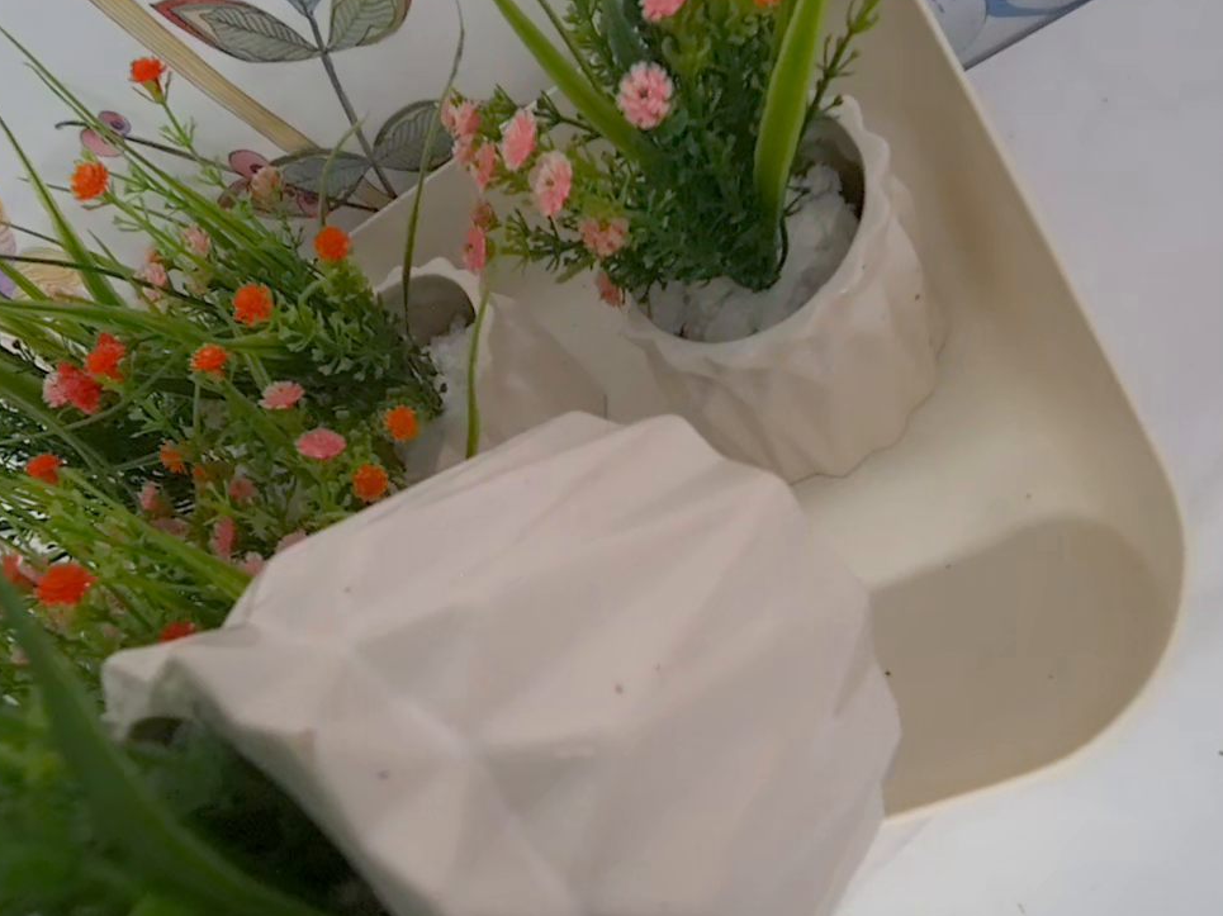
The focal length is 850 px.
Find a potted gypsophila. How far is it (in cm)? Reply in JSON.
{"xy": [690, 176], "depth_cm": 19.7}
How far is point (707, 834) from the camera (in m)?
0.093
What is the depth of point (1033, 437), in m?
0.263
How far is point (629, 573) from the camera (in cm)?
10.0
